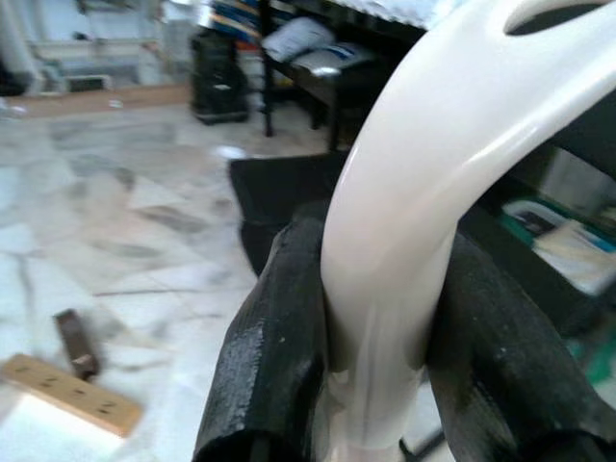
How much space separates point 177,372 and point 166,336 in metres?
0.102

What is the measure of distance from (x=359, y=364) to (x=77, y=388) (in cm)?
91.1

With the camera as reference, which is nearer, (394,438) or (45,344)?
(394,438)

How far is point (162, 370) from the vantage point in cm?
85.8

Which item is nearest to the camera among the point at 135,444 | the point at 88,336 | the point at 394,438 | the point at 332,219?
the point at 332,219

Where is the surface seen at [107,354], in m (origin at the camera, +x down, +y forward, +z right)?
(0.295, 0.878, -0.459)

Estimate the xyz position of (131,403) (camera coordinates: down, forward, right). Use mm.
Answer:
(357, 771, -355)

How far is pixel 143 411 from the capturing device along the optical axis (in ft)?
2.590

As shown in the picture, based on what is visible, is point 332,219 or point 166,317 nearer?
point 332,219

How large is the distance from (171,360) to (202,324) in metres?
0.110

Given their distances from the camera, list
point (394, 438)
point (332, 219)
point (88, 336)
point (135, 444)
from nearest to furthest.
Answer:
point (332, 219) < point (394, 438) < point (135, 444) < point (88, 336)

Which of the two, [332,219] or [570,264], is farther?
[570,264]

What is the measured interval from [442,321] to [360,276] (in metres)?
0.019

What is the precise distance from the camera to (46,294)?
100.1 cm

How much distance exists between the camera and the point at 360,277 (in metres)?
0.061

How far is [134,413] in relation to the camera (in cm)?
76.1

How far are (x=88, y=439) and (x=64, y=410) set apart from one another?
0.285 ft

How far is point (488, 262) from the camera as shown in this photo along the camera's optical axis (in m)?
0.070

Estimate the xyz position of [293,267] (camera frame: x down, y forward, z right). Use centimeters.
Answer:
(0.7, 6.6, -0.3)

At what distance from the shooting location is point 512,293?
63mm

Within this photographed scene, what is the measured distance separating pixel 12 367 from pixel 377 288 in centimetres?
102.7

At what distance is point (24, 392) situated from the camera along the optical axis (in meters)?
0.812

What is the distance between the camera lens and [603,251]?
2.931ft
